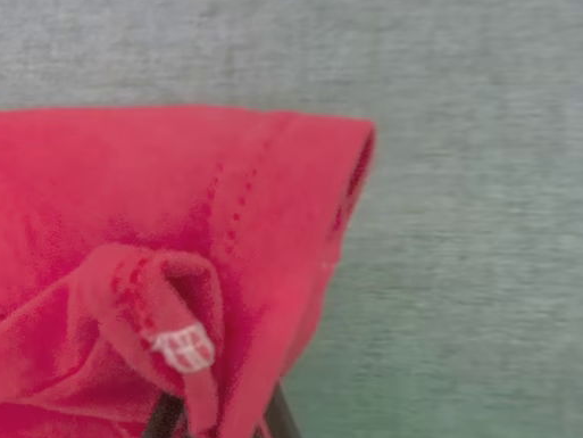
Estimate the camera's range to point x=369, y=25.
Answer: about 13.4 centimetres
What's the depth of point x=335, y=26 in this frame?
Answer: about 13.4 centimetres
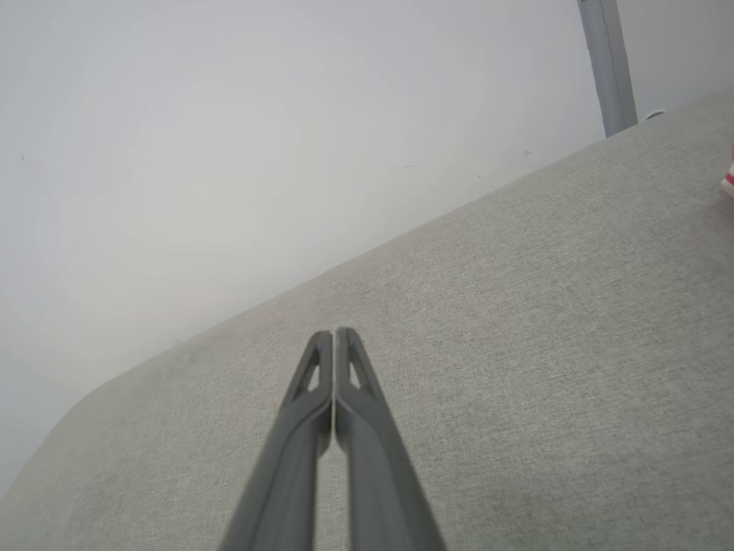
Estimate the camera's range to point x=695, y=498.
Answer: about 15.4 centimetres
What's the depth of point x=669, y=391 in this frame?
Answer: about 18.6 centimetres
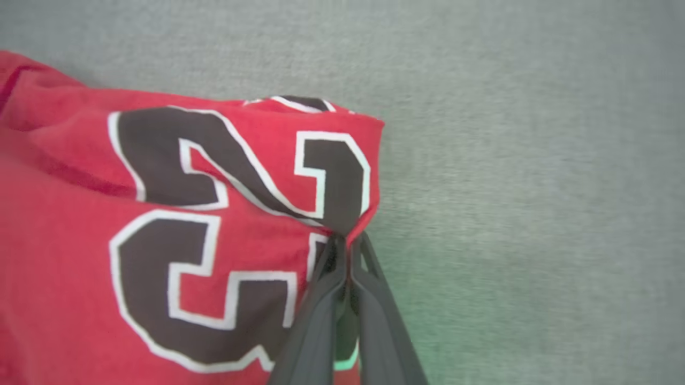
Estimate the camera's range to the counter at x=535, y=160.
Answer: about 13.3 centimetres
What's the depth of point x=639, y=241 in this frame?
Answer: about 12.4 centimetres
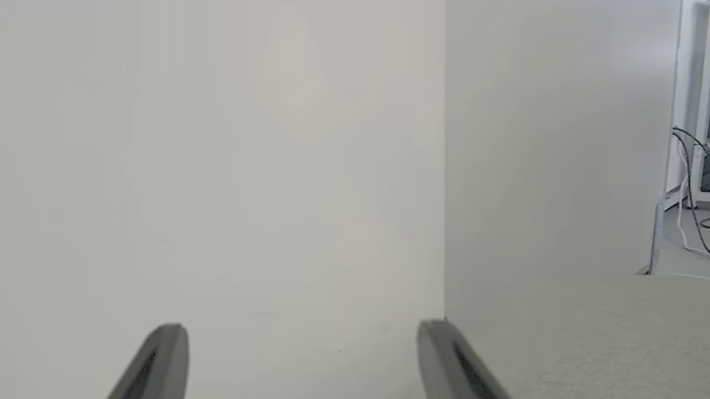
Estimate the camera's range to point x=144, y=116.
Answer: about 33.7 centimetres
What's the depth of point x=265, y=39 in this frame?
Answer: about 39.8 centimetres
